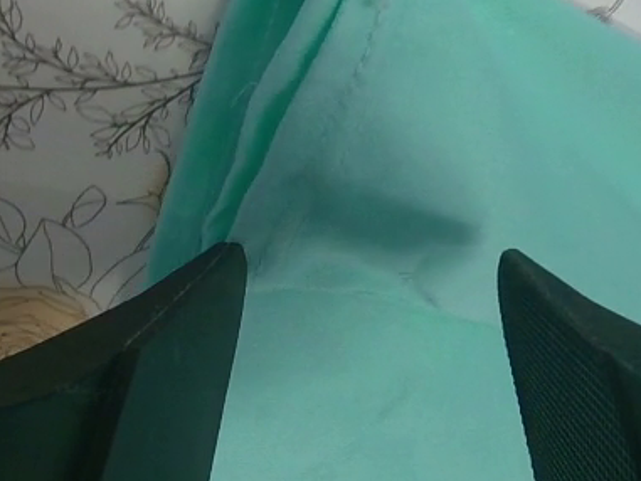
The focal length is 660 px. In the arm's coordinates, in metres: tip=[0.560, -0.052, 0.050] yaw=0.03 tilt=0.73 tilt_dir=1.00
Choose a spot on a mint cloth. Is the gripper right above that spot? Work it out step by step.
Mint cloth: pixel (409, 116)
Spot straight below the gripper: (333, 234)
Error right in the picture ≈ 0.020 m
Error up in the picture ≈ 0.028 m
Picture right, in the arm's axes = (cos(yaw), sin(yaw)) = (cos(0.03), sin(0.03)) = (1.000, 0.030)
Picture up, in the arm's axes = (-sin(yaw), cos(yaw)) = (-0.030, 1.000)
Move = error right × picture right + error up × picture up = 0.020 × (1.000, 0.030) + 0.028 × (-0.030, 1.000) = (0.019, 0.029) m
Target = tip + move = (0.560, -0.052) + (0.019, 0.029) = (0.579, -0.023) m
Distance to move = √(0.019² + 0.029²) = 0.035 m
Lined up (within 0.02 m)? 0.035 ≥ 0.02, so no
